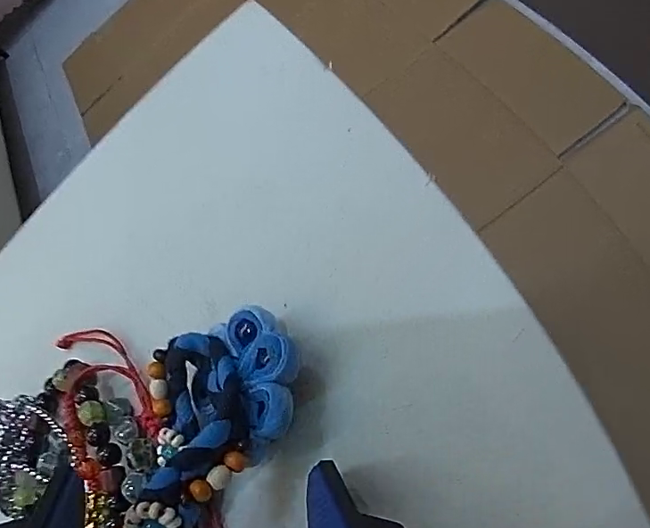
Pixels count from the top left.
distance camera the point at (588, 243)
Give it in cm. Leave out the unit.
55.8
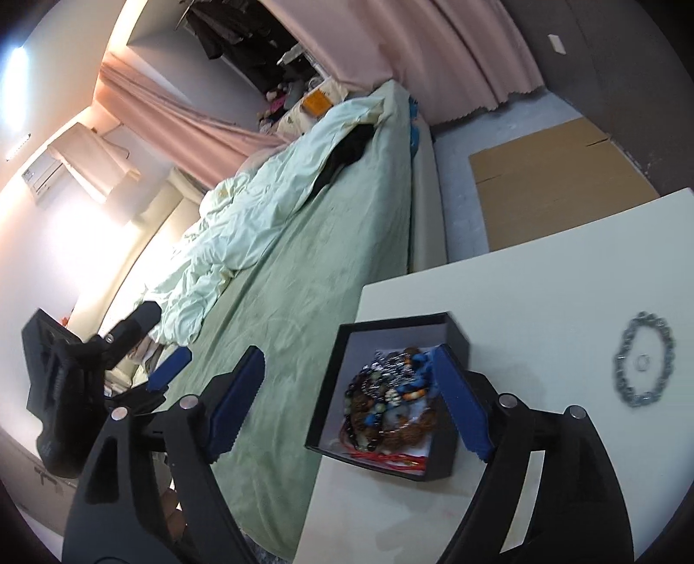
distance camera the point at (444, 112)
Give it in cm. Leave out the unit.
125.4
